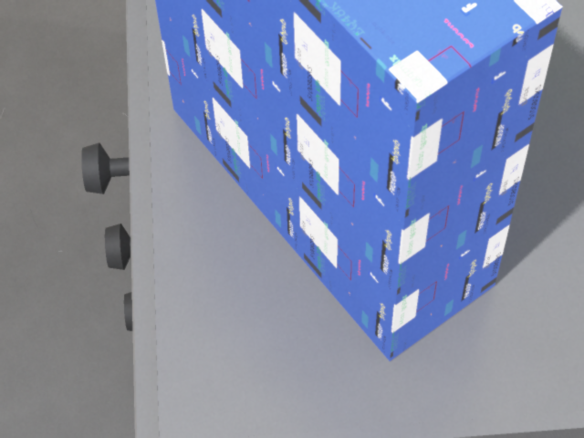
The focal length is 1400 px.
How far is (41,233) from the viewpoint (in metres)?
0.992

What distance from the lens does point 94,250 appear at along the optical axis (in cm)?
98.5

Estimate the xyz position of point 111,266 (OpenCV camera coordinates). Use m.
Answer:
(-0.106, 0.028, 0.824)

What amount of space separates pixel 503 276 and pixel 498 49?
0.216m

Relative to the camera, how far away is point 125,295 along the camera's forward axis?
0.903m

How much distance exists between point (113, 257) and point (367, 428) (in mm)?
247

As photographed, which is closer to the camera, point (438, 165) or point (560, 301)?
point (438, 165)

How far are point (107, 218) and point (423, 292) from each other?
0.442 metres

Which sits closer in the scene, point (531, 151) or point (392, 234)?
point (392, 234)

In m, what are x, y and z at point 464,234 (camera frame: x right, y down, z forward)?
(0.071, 0.007, 0.577)

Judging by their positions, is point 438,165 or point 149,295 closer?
point 438,165

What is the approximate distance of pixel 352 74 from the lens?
1.590 ft

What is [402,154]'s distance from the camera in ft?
1.599

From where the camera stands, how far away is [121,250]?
32.13 inches

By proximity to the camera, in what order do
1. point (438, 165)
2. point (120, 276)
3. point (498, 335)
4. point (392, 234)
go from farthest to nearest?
point (120, 276)
point (498, 335)
point (392, 234)
point (438, 165)

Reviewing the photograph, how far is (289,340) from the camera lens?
64.6cm

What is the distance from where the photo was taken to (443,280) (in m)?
0.603

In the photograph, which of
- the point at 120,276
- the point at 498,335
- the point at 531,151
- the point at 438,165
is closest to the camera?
the point at 438,165

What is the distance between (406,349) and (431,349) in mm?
11

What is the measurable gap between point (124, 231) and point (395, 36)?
1.277 feet

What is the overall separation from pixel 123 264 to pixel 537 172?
0.858 feet

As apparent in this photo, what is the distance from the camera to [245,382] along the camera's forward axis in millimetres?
636

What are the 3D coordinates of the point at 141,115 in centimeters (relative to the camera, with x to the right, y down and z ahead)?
(-7.7, -5.3, 71.9)
